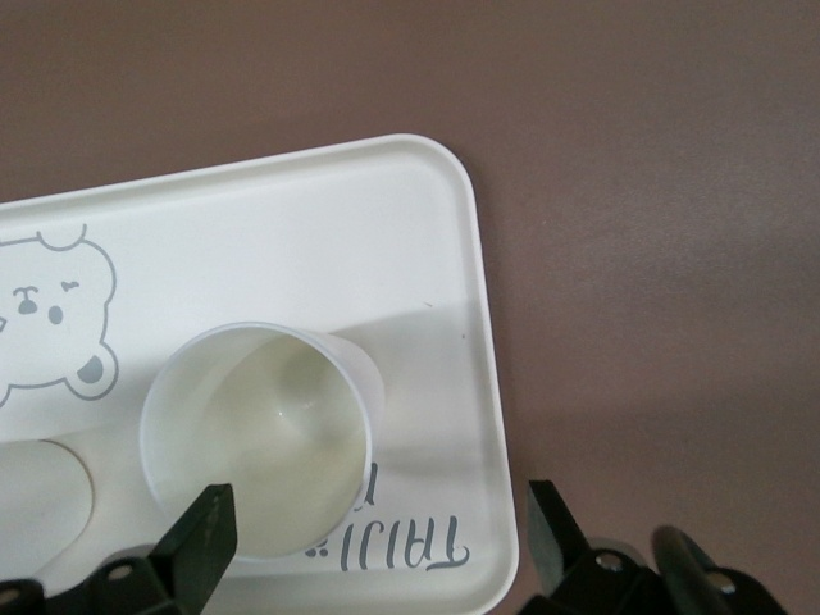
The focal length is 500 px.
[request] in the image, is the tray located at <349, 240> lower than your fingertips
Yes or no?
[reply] No.
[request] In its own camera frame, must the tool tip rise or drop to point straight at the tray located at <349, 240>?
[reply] Up.
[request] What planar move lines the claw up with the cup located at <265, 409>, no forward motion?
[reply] Left: 0.058 m / up: 0.004 m.
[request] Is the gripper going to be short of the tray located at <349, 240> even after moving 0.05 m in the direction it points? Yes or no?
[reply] Yes.
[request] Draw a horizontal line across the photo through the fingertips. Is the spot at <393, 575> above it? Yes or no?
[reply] No.
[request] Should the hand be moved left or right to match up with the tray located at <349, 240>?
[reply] Left.
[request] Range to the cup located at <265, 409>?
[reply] Roughly 0.234 m.
